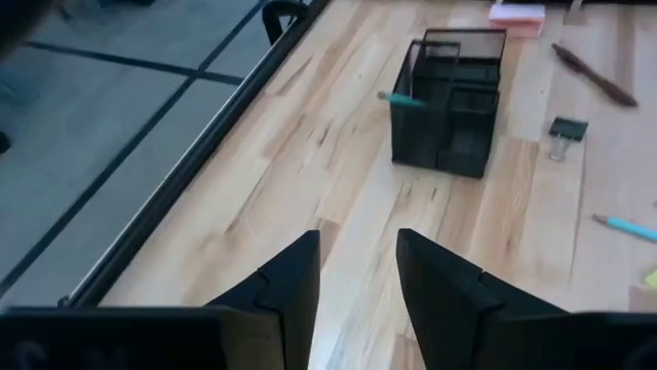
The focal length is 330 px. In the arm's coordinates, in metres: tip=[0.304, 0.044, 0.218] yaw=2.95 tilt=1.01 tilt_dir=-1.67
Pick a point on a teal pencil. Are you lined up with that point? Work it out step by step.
Teal pencil: at (619, 224)
Going straight down, the gripper lands at: (383, 368)
Offset right in the image ~ 0.237 m
Offset up in the image ~ 0.112 m
Image right, in the arm's axes = (cos(yaw), sin(yaw)) = (cos(2.95), sin(2.95)) = (-0.982, 0.190)
Image up, in the arm's axes = (-sin(yaw), cos(yaw)) = (-0.190, -0.982)
Move = offset right * image right + offset up * image up = 0.237 * (-0.982, 0.190) + 0.112 * (-0.190, -0.982) = (-0.254, -0.065) m
New position = tip + move = (0.304, 0.044) + (-0.254, -0.065) = (0.050, -0.021) m
Length of the move = sqrt((-0.254)**2 + (-0.065)**2) = 0.262 m
Lined up (within 0.02 m)? 0.262 >= 0.02, so no
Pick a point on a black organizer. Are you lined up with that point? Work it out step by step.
Black organizer: at (425, 128)
Going straight down, the gripper lands at: (383, 368)
Offset right in the image ~ 0.066 m
Offset up in the image ~ 0.206 m
Image right, in the arm's axes = (cos(yaw), sin(yaw)) = (cos(2.95), sin(2.95)) = (-0.982, 0.190)
Image up, in the arm's axes = (-sin(yaw), cos(yaw)) = (-0.190, -0.982)
Move = offset right * image right + offset up * image up = 0.066 * (-0.982, 0.190) + 0.206 * (-0.190, -0.982) = (-0.104, -0.190) m
New position = tip + move = (0.304, 0.044) + (-0.104, -0.190) = (0.200, -0.146) m
Length of the move = sqrt((-0.104)**2 + (-0.190)**2) = 0.217 m
Lined up (within 0.02 m)? 0.217 >= 0.02, so no
